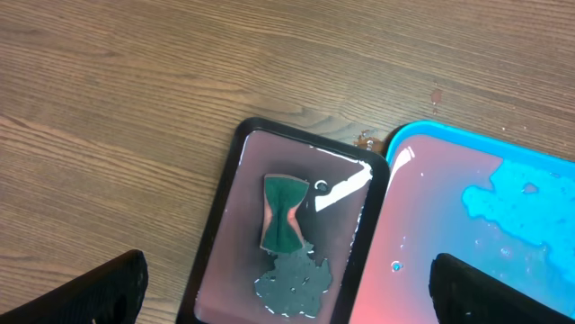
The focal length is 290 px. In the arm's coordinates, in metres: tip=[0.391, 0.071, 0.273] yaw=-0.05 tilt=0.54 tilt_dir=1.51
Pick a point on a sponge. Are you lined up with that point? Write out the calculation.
Sponge: at (285, 211)
Spot straight below the gripper: (284, 208)
Offset right in the image ~ 0.000 m
Offset up in the image ~ -0.005 m
Image right, in the arm's axes = (cos(yaw), sin(yaw)) = (cos(-0.05), sin(-0.05)) = (0.999, -0.050)
Image up, in the arm's axes = (-sin(yaw), cos(yaw)) = (0.050, 0.999)
Move = offset right * image right + offset up * image up = 0.000 * (0.999, -0.050) + (-0.005) * (0.050, 0.999) = (0.000, -0.005) m
Goal = tip + move = (0.391, 0.071) + (0.000, -0.005) = (0.391, 0.066) m
Distance to move = sqrt(0.000**2 + (-0.005)**2) = 0.005 m
Lined up (within 0.02 m)? 0.005 < 0.02, so yes
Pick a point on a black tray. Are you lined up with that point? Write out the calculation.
Black tray: at (225, 224)
Spot straight below the gripper: (284, 208)
Offset right in the image ~ -0.076 m
Offset up in the image ~ -0.024 m
Image right, in the arm's axes = (cos(yaw), sin(yaw)) = (cos(-0.05), sin(-0.05)) = (0.999, -0.050)
Image up, in the arm's axes = (-sin(yaw), cos(yaw)) = (0.050, 0.999)
Move = offset right * image right + offset up * image up = -0.076 * (0.999, -0.050) + (-0.024) * (0.050, 0.999) = (-0.077, -0.020) m
Goal = tip + move = (0.391, 0.071) + (-0.077, -0.020) = (0.314, 0.051) m
Distance to move = sqrt((-0.077)**2 + (-0.020)**2) = 0.080 m
Lined up (within 0.02 m)? 0.080 >= 0.02, so no
